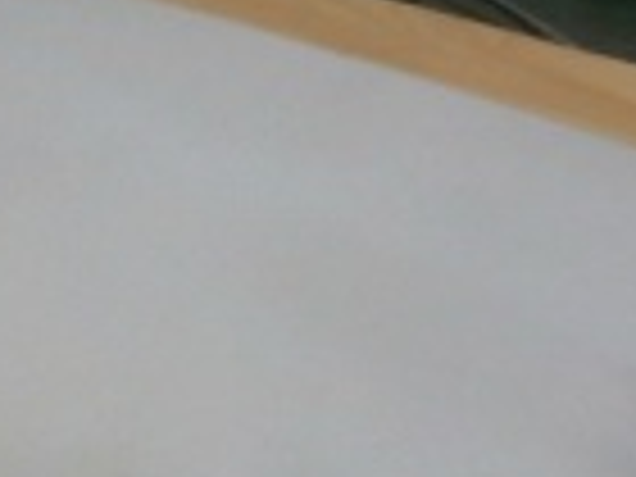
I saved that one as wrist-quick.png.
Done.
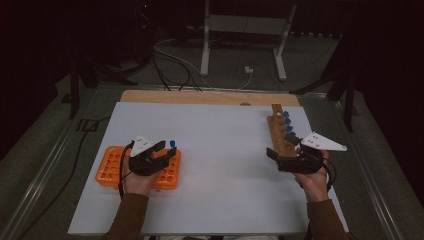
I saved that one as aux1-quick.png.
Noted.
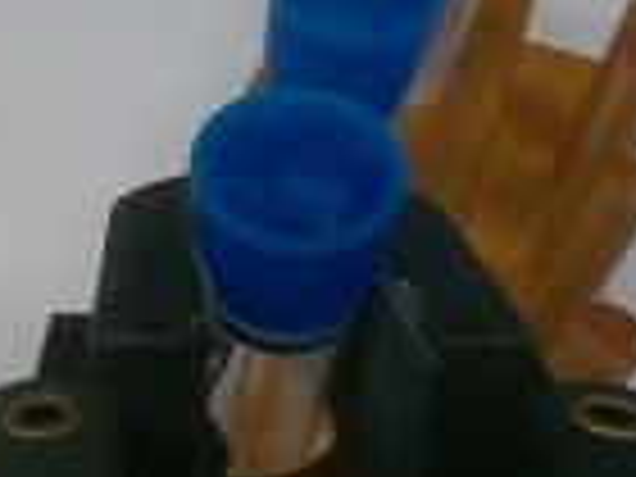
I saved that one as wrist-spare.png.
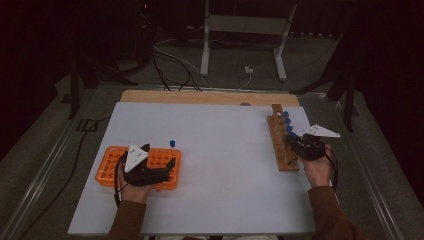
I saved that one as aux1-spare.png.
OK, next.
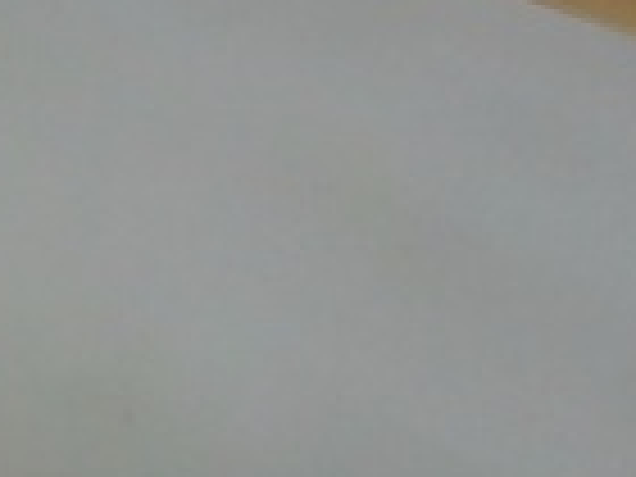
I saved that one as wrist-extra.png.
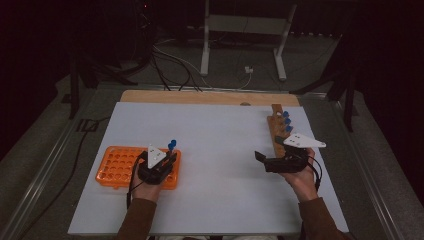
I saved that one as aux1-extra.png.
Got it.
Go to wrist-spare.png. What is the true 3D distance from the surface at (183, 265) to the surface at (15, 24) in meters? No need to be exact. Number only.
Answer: 0.21
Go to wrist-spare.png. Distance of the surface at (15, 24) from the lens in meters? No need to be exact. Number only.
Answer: 0.27
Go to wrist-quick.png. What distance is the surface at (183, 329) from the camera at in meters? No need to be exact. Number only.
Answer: 0.33
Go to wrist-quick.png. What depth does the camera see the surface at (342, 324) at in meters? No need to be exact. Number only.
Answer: 0.34
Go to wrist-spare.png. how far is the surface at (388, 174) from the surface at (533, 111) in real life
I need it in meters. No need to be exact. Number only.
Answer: 0.18
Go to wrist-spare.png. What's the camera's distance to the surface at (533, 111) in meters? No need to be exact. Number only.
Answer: 0.25
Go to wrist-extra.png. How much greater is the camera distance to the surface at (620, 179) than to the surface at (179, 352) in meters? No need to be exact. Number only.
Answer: 0.06
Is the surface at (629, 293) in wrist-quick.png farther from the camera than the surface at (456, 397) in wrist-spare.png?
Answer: yes
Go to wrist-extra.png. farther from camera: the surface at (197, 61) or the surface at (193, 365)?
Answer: surface at (197, 61)
